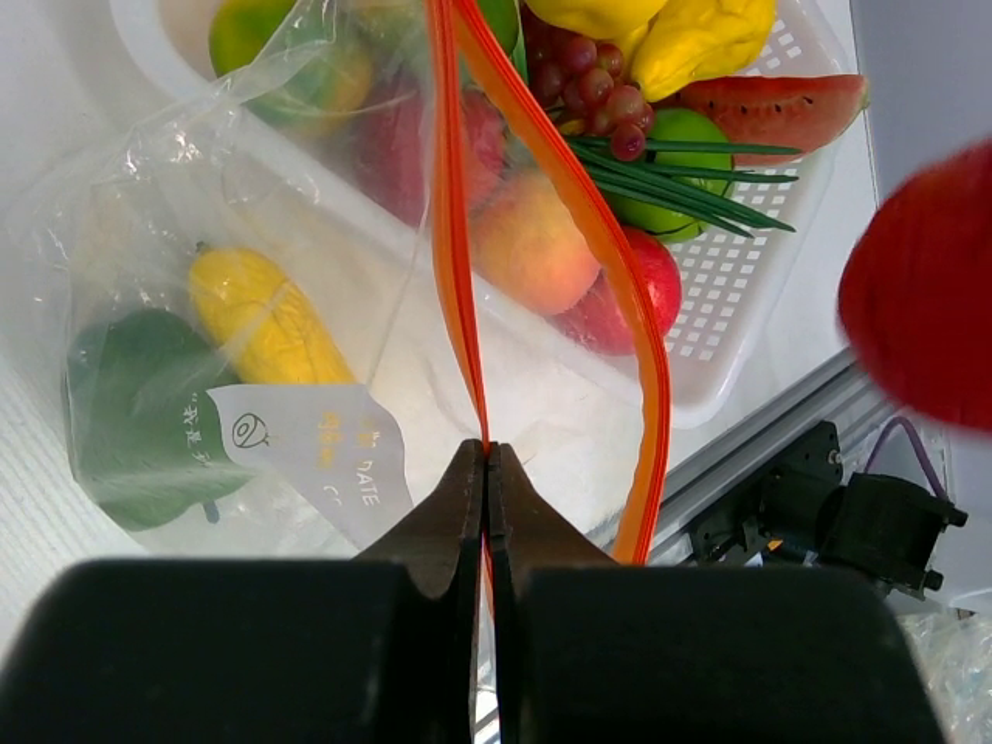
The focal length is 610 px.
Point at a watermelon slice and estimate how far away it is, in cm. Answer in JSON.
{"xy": [775, 109], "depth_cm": 35.5}
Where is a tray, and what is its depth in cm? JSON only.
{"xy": [744, 296], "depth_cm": 37.2}
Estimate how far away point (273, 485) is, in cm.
31.5
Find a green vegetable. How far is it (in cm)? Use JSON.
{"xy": [132, 409], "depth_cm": 27.6}
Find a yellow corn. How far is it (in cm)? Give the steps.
Position in the image: (264, 318)
Endpoints: (226, 353), (305, 296)
Apparent span = sqrt((305 - 226)^2 + (353 - 296)^2) = 97 px
Actual span: about 4.4 cm
Distance = focal length * actual span / apparent span = 610 * 4.4 / 97 = 27.7 cm
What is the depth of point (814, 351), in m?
0.571
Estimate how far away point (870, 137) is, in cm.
57.2
